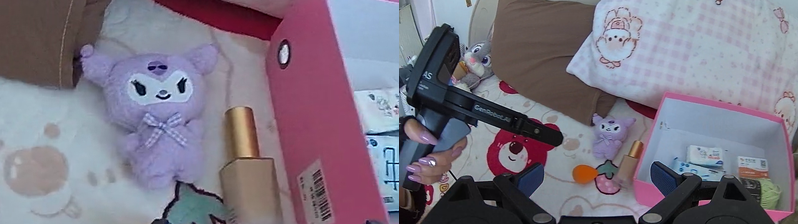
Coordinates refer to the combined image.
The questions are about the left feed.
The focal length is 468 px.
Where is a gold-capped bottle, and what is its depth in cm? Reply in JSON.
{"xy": [250, 191], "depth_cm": 34.0}
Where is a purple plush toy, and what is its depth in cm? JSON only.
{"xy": [160, 117], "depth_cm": 32.5}
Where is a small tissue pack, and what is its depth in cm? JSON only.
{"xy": [389, 108], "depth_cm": 43.9}
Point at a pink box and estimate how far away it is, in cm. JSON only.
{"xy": [309, 135], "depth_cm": 35.2}
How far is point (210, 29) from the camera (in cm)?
41.3
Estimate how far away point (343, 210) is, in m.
0.31
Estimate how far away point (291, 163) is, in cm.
37.7
